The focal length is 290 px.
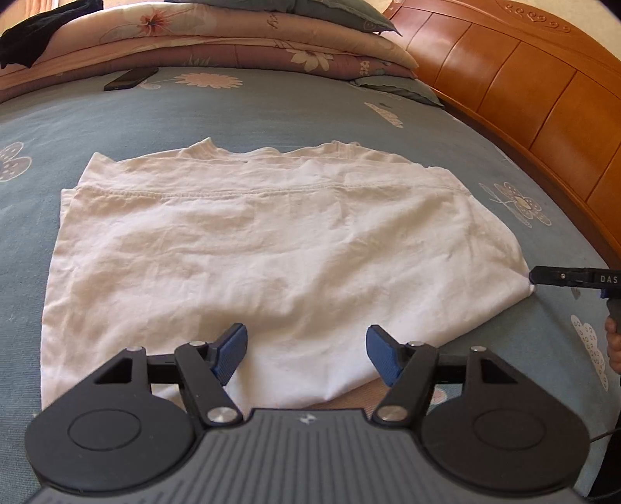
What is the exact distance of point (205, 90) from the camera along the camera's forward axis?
1.578 feet

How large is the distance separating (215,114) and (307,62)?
1.724ft

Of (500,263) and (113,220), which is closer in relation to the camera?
(113,220)

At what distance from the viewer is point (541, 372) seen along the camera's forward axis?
0.719 ft

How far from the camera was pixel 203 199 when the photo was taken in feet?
0.805

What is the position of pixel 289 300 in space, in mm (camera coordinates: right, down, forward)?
(-12, 26, 195)

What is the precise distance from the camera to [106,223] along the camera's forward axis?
0.186 metres

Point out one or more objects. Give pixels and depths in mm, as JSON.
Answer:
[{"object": "blue flowered bed", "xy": [272, 113], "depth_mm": 462}, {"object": "wooden headboard", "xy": [524, 85], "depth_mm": 660}, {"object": "phone", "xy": [130, 78], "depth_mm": 460}, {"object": "shirt", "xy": [272, 248], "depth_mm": 226}]

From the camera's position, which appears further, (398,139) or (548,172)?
(548,172)

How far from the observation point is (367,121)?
0.594 m

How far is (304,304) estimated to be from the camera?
0.197m

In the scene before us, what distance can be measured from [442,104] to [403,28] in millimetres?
584

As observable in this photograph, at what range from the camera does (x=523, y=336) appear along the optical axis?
9.83 inches

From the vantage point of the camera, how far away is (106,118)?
12.54 inches

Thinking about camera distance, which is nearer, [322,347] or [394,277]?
[322,347]

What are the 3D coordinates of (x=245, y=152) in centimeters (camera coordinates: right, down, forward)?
(-7.5, -13.4, 33.4)

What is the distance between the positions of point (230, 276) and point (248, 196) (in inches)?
4.01

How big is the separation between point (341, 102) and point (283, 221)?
56.5cm
